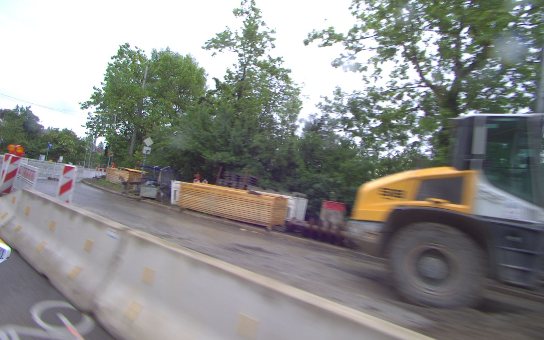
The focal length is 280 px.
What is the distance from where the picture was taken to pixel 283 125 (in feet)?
59.4

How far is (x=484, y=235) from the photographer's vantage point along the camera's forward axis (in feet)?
14.0

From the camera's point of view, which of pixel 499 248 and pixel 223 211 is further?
pixel 223 211

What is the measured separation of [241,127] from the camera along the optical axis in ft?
47.2

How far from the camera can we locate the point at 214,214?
1064 cm

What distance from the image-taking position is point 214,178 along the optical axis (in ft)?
46.3

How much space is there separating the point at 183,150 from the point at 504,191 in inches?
477

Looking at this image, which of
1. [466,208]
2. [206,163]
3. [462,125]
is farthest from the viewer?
[206,163]

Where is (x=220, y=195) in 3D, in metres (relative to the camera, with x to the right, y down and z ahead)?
(-2.00, 0.65, 10.63)

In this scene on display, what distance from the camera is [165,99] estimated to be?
27.5 m

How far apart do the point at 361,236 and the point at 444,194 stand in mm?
1587

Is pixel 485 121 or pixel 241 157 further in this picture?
pixel 241 157

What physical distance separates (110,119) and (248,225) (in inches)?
1108

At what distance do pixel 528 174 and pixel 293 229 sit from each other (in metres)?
6.26

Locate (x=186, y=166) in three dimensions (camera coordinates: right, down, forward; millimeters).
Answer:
(-5453, -651, 17458)

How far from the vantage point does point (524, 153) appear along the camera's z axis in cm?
419

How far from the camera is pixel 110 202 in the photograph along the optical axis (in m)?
11.3

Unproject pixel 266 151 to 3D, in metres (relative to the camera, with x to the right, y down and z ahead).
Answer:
(-0.33, -1.25, 14.02)

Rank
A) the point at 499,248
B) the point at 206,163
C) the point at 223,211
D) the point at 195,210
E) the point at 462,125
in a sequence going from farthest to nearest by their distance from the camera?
the point at 206,163 → the point at 195,210 → the point at 223,211 → the point at 462,125 → the point at 499,248

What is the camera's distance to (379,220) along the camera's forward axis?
15.5ft

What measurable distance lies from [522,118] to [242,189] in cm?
904

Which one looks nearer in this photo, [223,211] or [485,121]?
[485,121]

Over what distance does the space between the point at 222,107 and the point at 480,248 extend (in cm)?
1202
